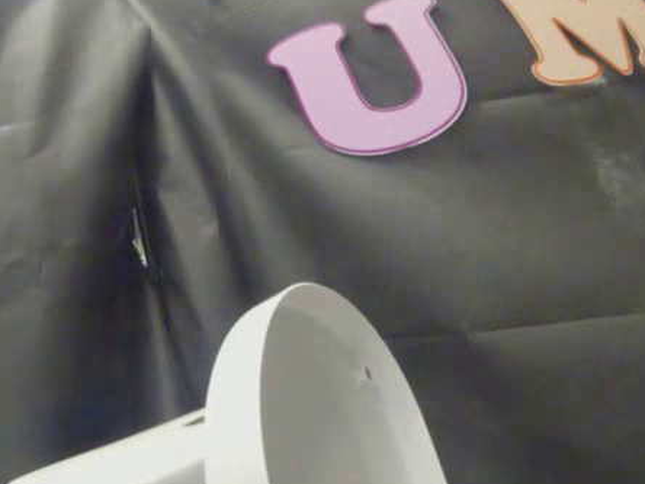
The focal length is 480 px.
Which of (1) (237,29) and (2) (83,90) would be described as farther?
(1) (237,29)

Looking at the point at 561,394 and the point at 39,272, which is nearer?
the point at 39,272

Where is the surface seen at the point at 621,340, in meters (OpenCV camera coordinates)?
(0.417, 0.121, 0.556)

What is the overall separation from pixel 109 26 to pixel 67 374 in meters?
0.760

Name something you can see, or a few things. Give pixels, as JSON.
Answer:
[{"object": "white toilet lid", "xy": [324, 430]}]

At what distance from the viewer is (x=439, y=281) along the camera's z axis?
685mm

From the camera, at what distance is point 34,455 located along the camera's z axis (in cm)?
39.5

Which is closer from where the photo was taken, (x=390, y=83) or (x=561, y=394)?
(x=561, y=394)

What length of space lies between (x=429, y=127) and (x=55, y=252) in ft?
1.877

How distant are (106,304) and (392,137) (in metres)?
0.518

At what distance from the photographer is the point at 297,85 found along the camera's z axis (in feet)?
2.740

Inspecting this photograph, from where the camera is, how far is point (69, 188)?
0.565 m

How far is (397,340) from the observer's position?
0.695m

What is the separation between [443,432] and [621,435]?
27.4cm

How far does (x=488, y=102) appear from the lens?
688 mm

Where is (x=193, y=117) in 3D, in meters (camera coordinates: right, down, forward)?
(-0.229, -0.283, 0.862)

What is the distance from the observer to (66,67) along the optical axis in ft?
2.152

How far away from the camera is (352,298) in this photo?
0.736 meters
